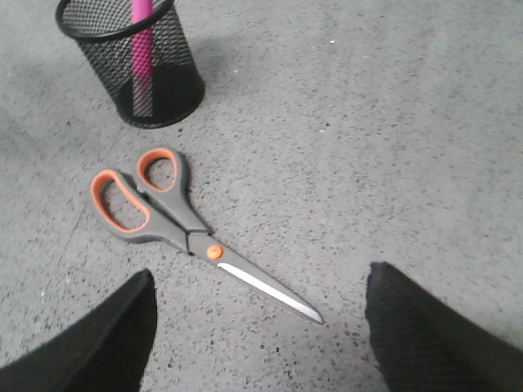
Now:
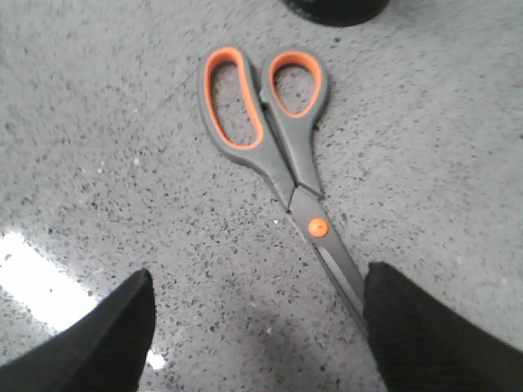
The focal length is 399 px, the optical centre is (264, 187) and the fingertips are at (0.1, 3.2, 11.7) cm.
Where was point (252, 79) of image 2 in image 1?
[127, 183]
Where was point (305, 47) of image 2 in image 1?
[159, 145]
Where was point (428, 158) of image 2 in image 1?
[273, 169]
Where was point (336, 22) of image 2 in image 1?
[175, 120]
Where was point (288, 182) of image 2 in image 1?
[180, 233]
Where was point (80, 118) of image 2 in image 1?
[15, 272]
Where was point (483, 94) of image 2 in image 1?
[290, 113]
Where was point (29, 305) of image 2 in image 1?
out of view
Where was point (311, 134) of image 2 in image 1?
[185, 195]
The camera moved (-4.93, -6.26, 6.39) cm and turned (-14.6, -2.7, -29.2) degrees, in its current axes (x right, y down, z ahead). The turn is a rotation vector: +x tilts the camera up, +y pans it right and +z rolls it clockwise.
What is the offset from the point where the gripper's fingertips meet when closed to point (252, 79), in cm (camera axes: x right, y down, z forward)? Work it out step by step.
In image 1: (127, 183)
Lens distortion: small
Corrected for the turn = (127, 183) rotated by (14.6, 2.7, 29.2) degrees = (186, 18)
Parallax in x = 186 − 252 = -66 px
Pixels from centre = 186 − 264 = -78 px
Depth = (focal length × move right − pixels from centre × move ahead) ÷ parallax = (399 × (-4.93) − (-78) × 6.39) ÷ (-66) = (-1967.07 − (-498.42)) ÷ (-66) = -1468.65 ÷ (-66) = 22.3 cm
Right of the camera = (x − centre x) × depth ÷ focal length = (252 − 264) × 22.3 ÷ 399 = -0.7 cm
Down from the camera = (y − centre y) × depth ÷ focal length = (79 − 187) × 22.3 ÷ 399 = -6.0 cm
Offset = (right, down, depth) − fingertips = (-0.7, -6.0, 22.3) − (0.1, 3.2, 11.7) = (-0.8, -9.2, 10.6) cm
Between the fingers? no
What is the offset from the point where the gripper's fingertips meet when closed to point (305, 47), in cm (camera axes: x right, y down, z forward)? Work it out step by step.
In image 1: (159, 145)
Lens distortion: small
Corrected for the turn = (159, 145) rotated by (14.6, 2.7, 29.2) degrees = (233, -3)
Parallax in x = 233 − 305 = -72 px
Pixels from centre = 233 − 264 = -31 px
Depth = (focal length × move right − pixels from centre × move ahead) ÷ parallax = (399 × (-4.93) − (-31) × 6.39) ÷ (-72) = (-1967.07 − (-198.09)) ÷ (-72) = -1768.98 ÷ (-72) = 24.6 cm
Right of the camera = (x − centre x) × depth ÷ focal length = (305 − 264) × 24.6 ÷ 399 = 2.5 cm
Down from the camera = (y − centre y) × depth ÷ focal length = (47 − 187) × 24.6 ÷ 399 = -8.6 cm
Offset = (right, down, depth) − fingertips = (2.5, -8.6, 24.6) − (0.1, 3.2, 11.7) = (2.4, -11.8, 12.9) cm
Between the fingers? no
